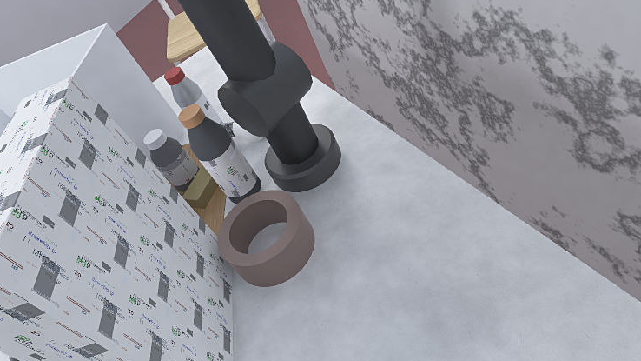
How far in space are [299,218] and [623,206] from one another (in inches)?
16.02

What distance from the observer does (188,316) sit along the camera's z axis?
430 mm

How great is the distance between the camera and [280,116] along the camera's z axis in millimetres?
528

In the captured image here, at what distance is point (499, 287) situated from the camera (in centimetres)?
44.3

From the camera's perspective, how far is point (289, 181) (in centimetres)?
59.5

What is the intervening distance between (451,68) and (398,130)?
0.360 metres

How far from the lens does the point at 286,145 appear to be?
22.62 inches

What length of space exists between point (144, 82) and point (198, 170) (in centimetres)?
18.3

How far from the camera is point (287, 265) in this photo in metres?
0.515

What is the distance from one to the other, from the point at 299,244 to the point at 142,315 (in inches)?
7.80

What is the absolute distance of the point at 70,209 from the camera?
1.057 ft

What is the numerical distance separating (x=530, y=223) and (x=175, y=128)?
0.646m

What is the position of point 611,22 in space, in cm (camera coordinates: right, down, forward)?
(27.0, -14.8, 43.8)

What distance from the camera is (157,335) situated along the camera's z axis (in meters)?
0.372

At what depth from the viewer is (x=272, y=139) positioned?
1.876 ft

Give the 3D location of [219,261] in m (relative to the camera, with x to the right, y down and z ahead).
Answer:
(-0.120, 0.096, 0.539)

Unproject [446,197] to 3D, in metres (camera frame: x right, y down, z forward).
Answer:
(0.143, 0.019, 0.528)
